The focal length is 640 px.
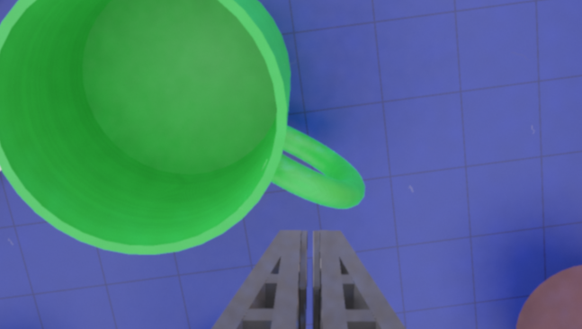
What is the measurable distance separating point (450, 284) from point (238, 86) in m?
0.137

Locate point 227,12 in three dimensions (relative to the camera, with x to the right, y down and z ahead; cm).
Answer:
(-2.6, -6.3, 26.6)

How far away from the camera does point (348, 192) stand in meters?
0.217

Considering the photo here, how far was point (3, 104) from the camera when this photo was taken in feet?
0.658

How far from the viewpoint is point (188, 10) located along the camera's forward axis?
26.6 cm

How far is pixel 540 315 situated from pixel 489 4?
142mm

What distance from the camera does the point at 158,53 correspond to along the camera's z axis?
0.270m

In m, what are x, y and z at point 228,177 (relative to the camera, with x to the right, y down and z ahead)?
(-0.026, 0.005, 0.261)

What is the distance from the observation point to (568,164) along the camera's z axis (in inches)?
11.23

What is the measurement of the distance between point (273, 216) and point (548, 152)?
0.421ft

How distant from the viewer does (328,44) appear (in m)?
0.272

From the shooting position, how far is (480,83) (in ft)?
0.905

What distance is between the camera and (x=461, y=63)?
0.274 meters
